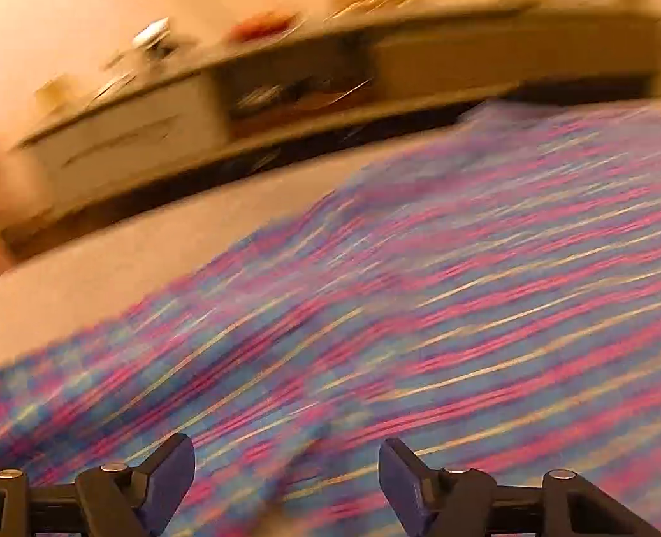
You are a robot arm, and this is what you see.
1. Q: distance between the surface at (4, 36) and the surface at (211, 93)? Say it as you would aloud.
three feet
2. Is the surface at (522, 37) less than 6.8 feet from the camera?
yep
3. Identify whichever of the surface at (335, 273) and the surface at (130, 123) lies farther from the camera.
the surface at (130, 123)
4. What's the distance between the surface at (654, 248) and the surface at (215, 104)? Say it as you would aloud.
four feet
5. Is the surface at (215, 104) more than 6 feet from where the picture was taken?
nope
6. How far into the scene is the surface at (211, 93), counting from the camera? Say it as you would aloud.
four feet
